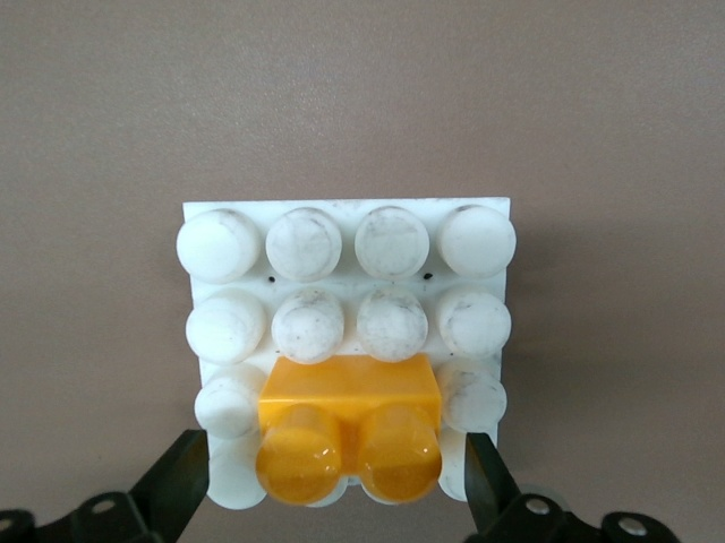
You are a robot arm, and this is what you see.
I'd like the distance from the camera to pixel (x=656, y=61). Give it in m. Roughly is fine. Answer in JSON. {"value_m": 0.17}
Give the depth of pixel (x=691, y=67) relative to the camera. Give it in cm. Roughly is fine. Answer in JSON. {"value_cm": 17}
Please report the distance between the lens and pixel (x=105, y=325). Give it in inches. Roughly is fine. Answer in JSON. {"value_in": 7}
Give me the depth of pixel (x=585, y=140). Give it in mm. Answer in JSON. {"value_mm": 173}
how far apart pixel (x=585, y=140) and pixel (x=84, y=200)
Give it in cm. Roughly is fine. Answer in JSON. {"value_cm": 20}
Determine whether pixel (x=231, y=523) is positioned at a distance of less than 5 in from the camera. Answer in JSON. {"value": false}
